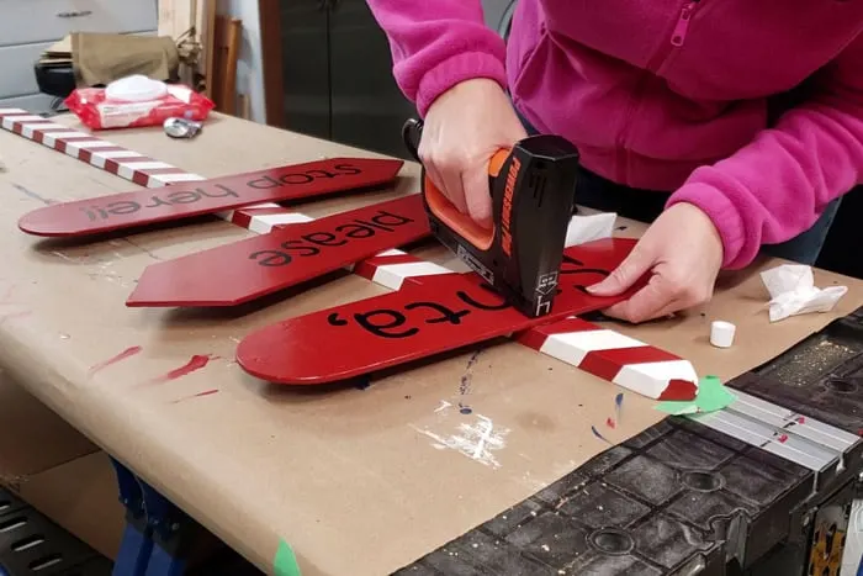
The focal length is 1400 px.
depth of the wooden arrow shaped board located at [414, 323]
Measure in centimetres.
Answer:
120.7 cm
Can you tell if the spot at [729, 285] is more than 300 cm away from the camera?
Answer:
No
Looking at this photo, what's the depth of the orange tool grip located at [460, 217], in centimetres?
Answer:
135.7 cm
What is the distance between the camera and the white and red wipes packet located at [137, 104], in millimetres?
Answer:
1893 mm
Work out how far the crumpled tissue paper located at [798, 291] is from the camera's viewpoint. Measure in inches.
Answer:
50.5 in
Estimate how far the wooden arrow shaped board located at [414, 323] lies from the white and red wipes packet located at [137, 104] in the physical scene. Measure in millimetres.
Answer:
835 mm
